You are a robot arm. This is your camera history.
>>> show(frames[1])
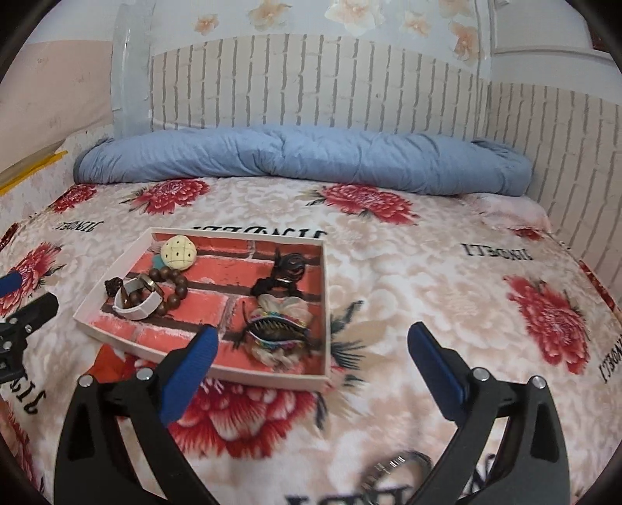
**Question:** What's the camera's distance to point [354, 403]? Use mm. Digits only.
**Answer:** 205

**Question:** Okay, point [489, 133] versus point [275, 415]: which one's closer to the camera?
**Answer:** point [275, 415]

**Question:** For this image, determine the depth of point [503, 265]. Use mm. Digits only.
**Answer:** 420

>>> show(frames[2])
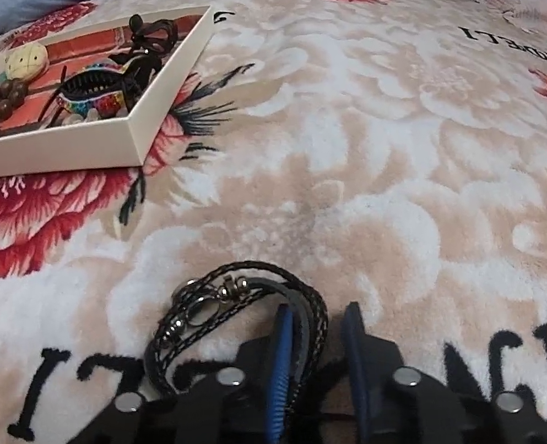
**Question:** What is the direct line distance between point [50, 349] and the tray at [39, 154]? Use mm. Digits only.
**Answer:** 126

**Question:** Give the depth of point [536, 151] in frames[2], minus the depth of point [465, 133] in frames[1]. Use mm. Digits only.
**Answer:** -794

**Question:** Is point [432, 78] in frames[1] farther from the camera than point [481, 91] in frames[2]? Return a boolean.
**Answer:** true

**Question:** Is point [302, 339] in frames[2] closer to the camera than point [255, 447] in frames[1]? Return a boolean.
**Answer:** true

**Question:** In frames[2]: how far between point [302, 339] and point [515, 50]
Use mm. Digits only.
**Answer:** 483

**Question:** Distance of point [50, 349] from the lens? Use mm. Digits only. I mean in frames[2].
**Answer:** 121

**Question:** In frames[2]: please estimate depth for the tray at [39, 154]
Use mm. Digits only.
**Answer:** 179

